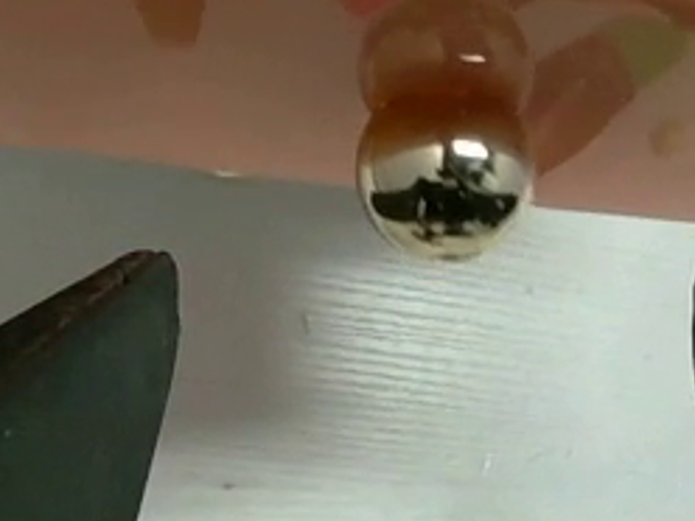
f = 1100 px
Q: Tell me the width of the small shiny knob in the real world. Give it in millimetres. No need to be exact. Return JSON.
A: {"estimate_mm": 21}
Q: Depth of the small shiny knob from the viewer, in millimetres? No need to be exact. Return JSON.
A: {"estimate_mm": 131}
